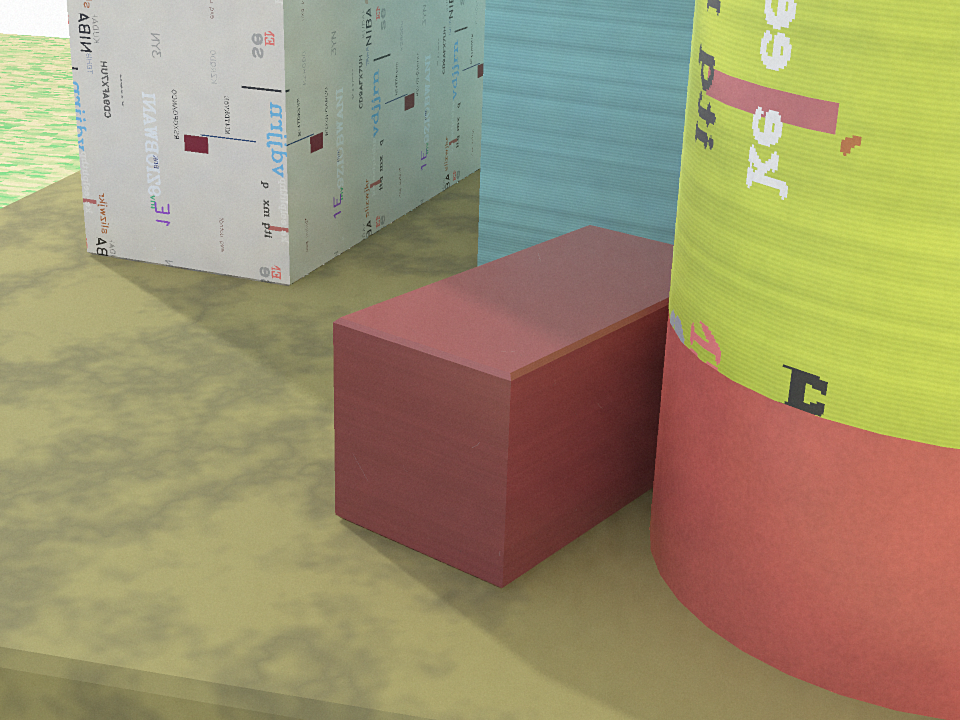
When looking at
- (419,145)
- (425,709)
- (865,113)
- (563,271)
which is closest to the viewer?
(865,113)

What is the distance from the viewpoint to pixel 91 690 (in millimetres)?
189

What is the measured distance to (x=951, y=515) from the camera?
17.3 centimetres

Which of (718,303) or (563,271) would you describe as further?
(563,271)

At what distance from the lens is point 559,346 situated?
207 mm

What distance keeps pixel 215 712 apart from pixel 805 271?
9.9cm

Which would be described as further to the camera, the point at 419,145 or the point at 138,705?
the point at 419,145

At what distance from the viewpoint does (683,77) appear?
0.966ft

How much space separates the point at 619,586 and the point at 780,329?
5.5 cm

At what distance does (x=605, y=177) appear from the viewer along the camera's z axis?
311 millimetres

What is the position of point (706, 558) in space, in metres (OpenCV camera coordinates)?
(0.033, 0.029, 0.200)

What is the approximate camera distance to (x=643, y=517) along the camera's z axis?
9.20 inches

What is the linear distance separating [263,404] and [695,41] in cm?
12.2

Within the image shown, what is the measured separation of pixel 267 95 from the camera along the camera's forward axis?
1.056 feet

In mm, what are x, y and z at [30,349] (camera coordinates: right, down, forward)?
(-98, -2, 296)

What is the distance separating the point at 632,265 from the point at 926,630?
9.0 centimetres

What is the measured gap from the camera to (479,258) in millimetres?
334

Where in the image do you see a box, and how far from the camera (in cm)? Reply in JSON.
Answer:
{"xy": [505, 402], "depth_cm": 19.8}
